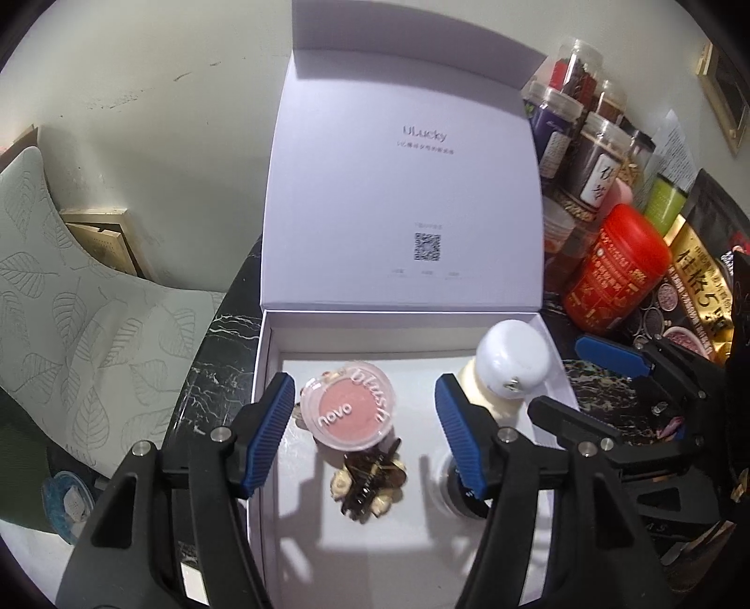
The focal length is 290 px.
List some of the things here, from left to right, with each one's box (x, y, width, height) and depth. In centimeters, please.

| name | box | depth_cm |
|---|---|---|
| white cardboard box | [248, 0, 306, 609] | 19.3 |
| pink blush compact | [300, 362, 95, 90] | 15.7 |
| white capped bottle | [458, 319, 94, 102] | 14.9 |
| clear plastic jar | [525, 81, 59, 98] | 18.8 |
| clear plastic jar | [542, 196, 33, 66] | 21.1 |
| clear plastic jar | [543, 219, 56, 74] | 28.0 |

